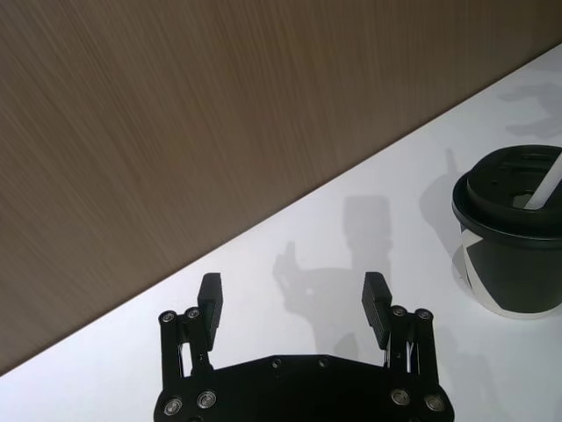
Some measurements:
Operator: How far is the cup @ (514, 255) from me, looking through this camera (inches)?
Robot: The depth is 8.2 inches.
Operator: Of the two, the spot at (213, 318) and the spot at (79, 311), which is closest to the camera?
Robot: Pretty sure it's the spot at (213, 318).
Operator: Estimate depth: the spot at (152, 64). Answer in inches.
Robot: The spot at (152, 64) sits about 12.4 inches away.
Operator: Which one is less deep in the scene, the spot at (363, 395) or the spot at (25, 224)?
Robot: The nearer one is the spot at (363, 395).
